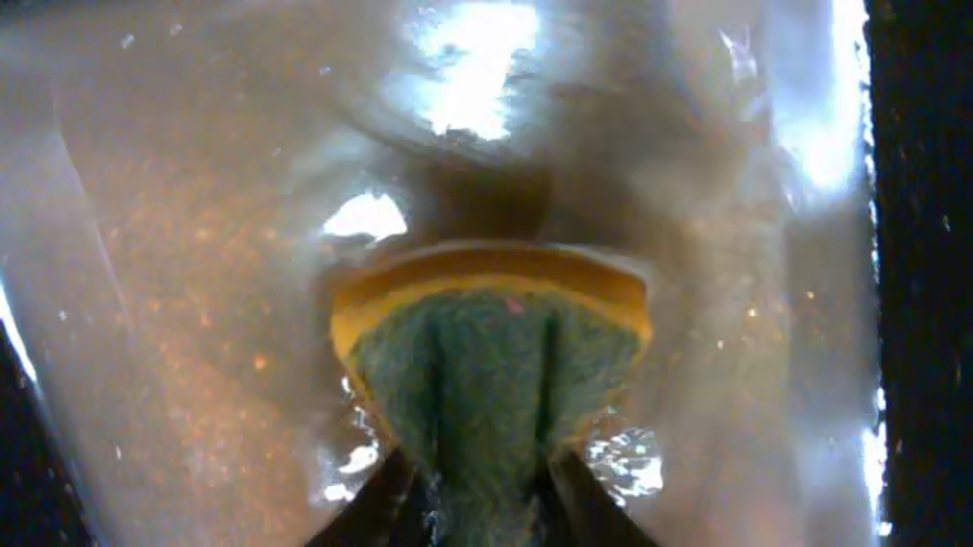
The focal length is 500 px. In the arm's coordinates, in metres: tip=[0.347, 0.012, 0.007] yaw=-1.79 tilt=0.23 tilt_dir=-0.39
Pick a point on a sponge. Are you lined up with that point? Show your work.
Sponge: pixel (487, 379)
Where the gripper would land: (481, 452)
Offset right in the image ≈ 0.000 m
Offset up in the image ≈ 0.022 m
Image right, in the arm's axes = (cos(yaw), sin(yaw)) = (cos(-1.79), sin(-1.79)) = (-0.217, -0.976)
Image up, in the arm's axes = (-sin(yaw), cos(yaw)) = (0.976, -0.217)
Move = offset right × image right + offset up × image up = 0.000 × (-0.217, -0.976) + 0.022 × (0.976, -0.217) = (0.021, -0.005) m
New position = tip + move = (0.347, 0.012) + (0.021, -0.005) = (0.368, 0.007) m
Distance to move = √(0.021² + (-0.005)²) = 0.022 m
Lined up (within 0.02 m)? 0.022 ≥ 0.02, so no
